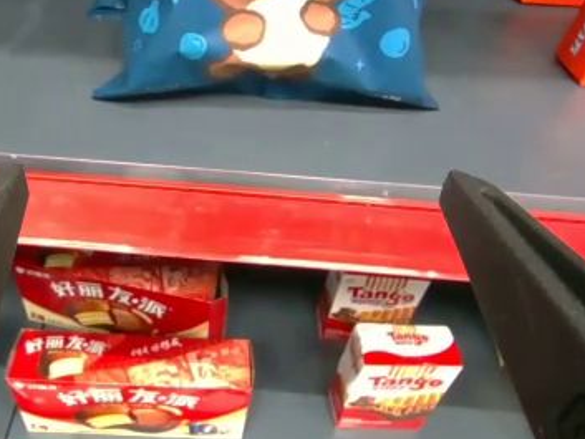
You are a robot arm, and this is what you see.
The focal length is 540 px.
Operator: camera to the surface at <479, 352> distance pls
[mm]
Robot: The surface at <479, 352> has a depth from the camera of 715 mm.
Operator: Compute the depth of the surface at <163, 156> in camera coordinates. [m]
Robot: Relative to the camera, the surface at <163, 156> sits at a depth of 0.281 m.
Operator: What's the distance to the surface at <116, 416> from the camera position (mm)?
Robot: The z-distance from the camera to the surface at <116, 416> is 538 mm.
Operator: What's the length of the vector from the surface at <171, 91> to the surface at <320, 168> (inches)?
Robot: A string stretched from the surface at <171, 91> to the surface at <320, 168> would measure 4.3 in.
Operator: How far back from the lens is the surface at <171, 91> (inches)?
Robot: Looking through the camera, the surface at <171, 91> is about 12.8 in away.
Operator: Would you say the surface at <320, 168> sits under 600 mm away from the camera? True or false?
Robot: true
